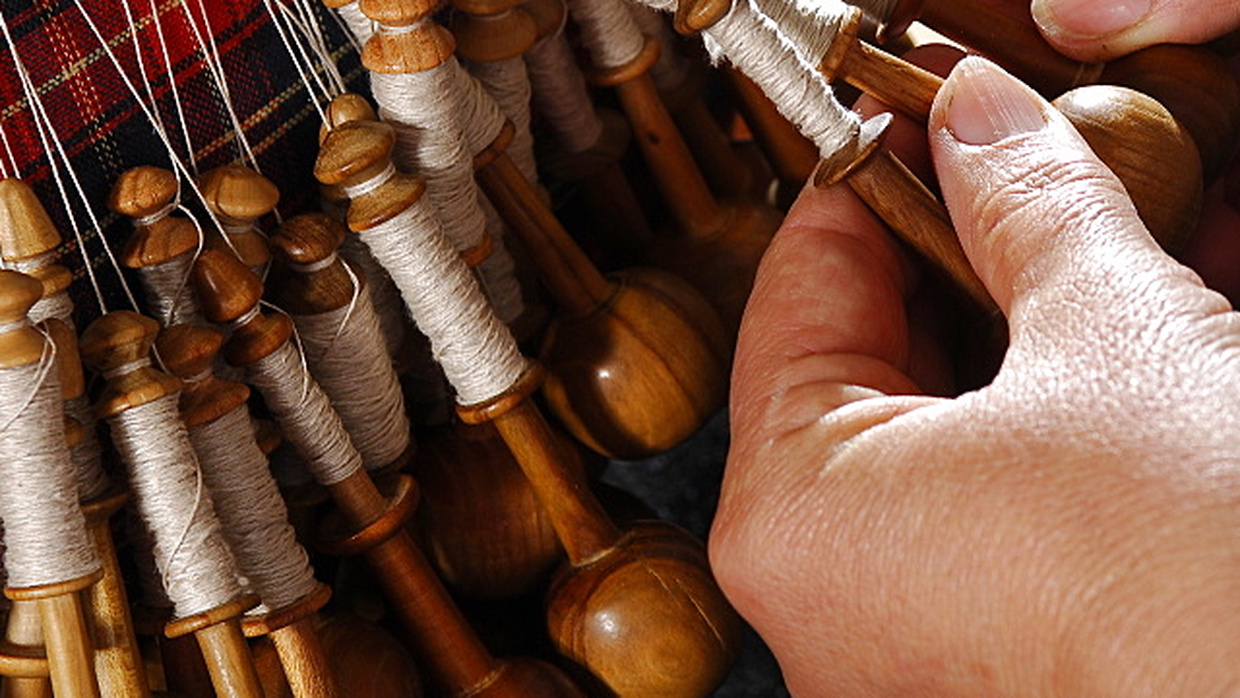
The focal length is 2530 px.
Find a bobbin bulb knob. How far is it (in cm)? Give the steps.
Pixel: (1142, 156)
Edge pixels: (1087, 86), (1194, 223)
Apparent size = √((1194 − 1087)² + (223 − 86)²) = 174 px
Physical size ≈ 2.3 cm
Distance from the camera = focal length × physical size ÷ apparent size = 2530 × 2.3 ÷ 174 = 33.4 cm
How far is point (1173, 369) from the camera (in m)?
0.30
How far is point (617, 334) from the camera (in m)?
0.35
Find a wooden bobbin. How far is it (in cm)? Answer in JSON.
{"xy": [1008, 31], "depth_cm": 36.1}
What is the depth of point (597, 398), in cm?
34.4
